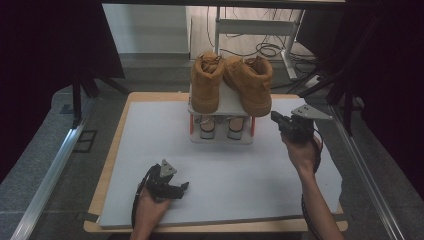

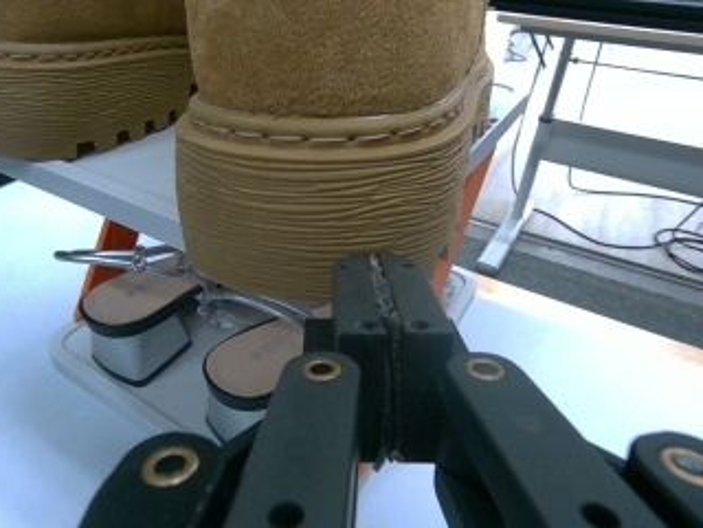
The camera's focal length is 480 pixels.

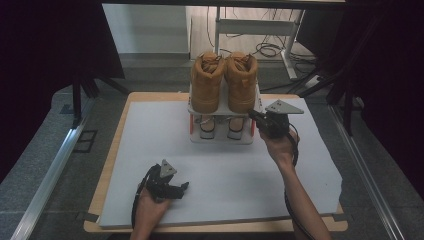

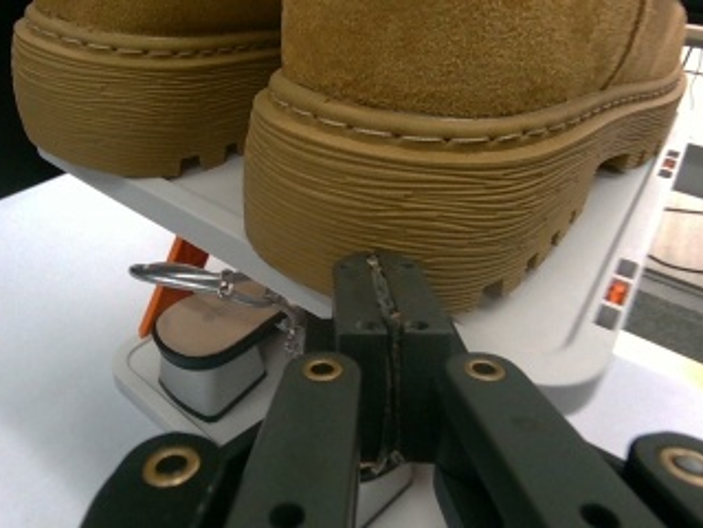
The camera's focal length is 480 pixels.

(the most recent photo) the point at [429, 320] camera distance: 7.8 centimeters
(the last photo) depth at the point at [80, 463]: 25.7 centimeters
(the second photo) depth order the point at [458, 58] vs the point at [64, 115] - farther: the point at [64, 115]
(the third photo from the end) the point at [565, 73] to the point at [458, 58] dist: 158.5 centimeters
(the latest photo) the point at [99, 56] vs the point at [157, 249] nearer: the point at [99, 56]
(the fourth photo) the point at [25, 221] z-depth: 42.6 centimeters
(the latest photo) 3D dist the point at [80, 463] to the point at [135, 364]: 6.5 centimeters
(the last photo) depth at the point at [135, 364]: 30.1 centimeters
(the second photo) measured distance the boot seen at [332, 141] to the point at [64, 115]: 14.1 centimeters
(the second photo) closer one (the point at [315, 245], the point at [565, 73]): the point at [315, 245]
